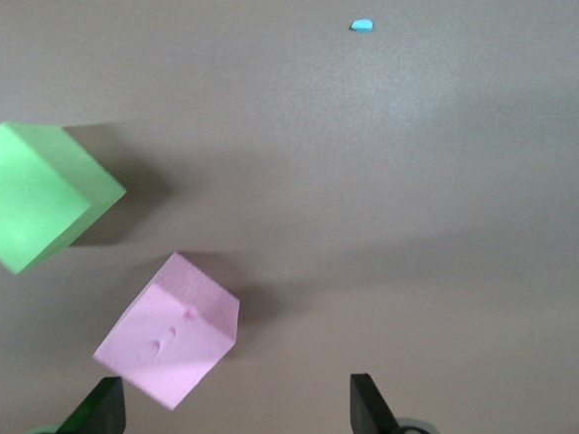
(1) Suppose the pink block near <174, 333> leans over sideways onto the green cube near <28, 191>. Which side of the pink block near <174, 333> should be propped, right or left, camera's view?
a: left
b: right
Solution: a
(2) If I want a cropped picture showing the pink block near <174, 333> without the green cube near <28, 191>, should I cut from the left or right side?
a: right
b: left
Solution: b
